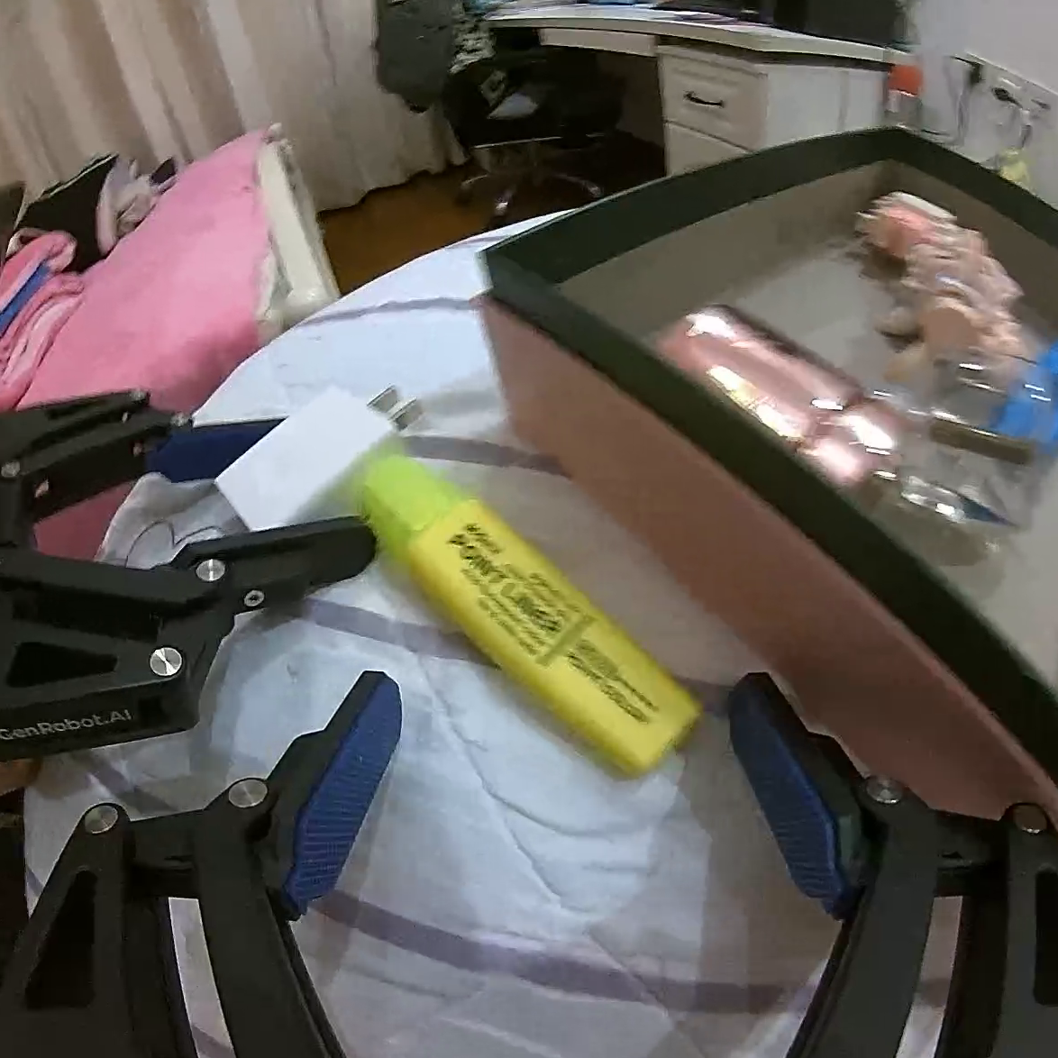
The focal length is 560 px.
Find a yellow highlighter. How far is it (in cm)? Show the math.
Position in the image: (522, 614)
Edge pixels: (480, 648), (554, 568)
Size in pixels = √((554 - 480)² + (648 - 568)²) = 109 px
True size ≈ 2.3 cm
Distance from the camera = focal length · true size / size in pixels = 560 · 2.3 / 109 = 11.8 cm
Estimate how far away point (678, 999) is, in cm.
8.0
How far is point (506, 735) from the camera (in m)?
0.114
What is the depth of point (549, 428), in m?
0.138
